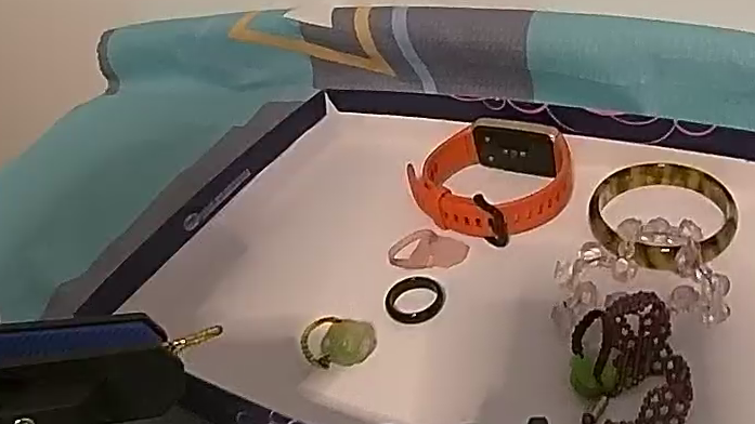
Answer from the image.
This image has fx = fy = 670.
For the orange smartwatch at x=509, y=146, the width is 6.9cm.
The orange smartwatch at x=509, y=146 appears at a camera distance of 30.0cm.
